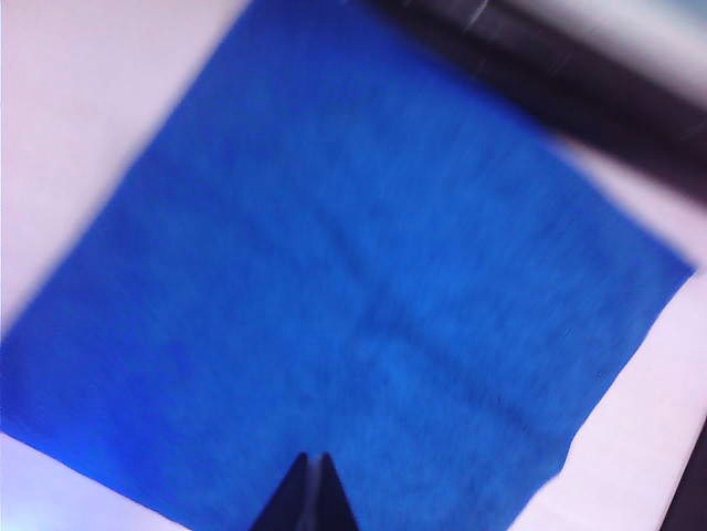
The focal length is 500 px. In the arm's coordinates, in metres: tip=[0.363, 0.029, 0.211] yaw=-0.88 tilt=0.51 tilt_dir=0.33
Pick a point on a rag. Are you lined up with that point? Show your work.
Rag: at (354, 299)
Where the gripper would land: (282, 306)
Offset right in the picture ≈ 0.040 m
Offset up in the picture ≈ 0.005 m
Picture right, in the arm's axes = (cos(yaw), sin(yaw)) = (cos(-0.88), sin(-0.88)) = (0.637, -0.771)
Picture up, in the arm's axes = (-sin(yaw), cos(yaw)) = (0.771, 0.637)
Move = offset right × picture right + offset up × picture up = 0.040 × (0.637, -0.771) + 0.005 × (0.771, 0.637) = (0.029, -0.028) m
Target = tip + move = (0.363, 0.029) + (0.029, -0.028) = (0.392, 0.001) m
Distance to move = √(0.029² + (-0.028)²) = 0.040 m
Lined up (within 0.02 m)? 0.040 ≥ 0.02, so no
